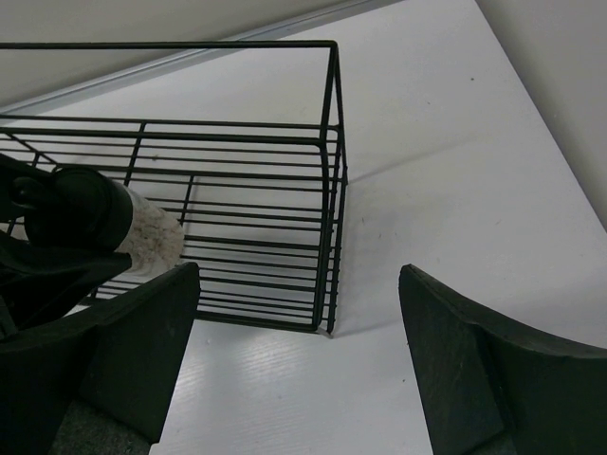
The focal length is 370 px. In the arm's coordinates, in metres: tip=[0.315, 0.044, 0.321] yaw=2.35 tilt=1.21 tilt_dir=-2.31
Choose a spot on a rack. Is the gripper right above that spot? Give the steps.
Rack: at (253, 191)
Where the gripper would land: (348, 327)
Offset right in the image ≈ -0.121 m
Offset up in the image ≈ 0.177 m
Image right, in the arm's axes = (cos(yaw), sin(yaw)) = (cos(2.35), sin(2.35)) = (-0.703, 0.711)
Image up, in the arm's axes = (-sin(yaw), cos(yaw)) = (-0.711, -0.703)
Move = offset right × image right + offset up × image up = -0.121 × (-0.703, 0.711) + 0.177 × (-0.711, -0.703) = (-0.041, -0.210) m
Goal = tip + move = (0.315, 0.044) + (-0.041, -0.210) = (0.274, -0.166) m
Length of the move = √((-0.041)² + (-0.210)²) = 0.214 m
Lined up (within 0.02 m)? 0.214 ≥ 0.02, so no
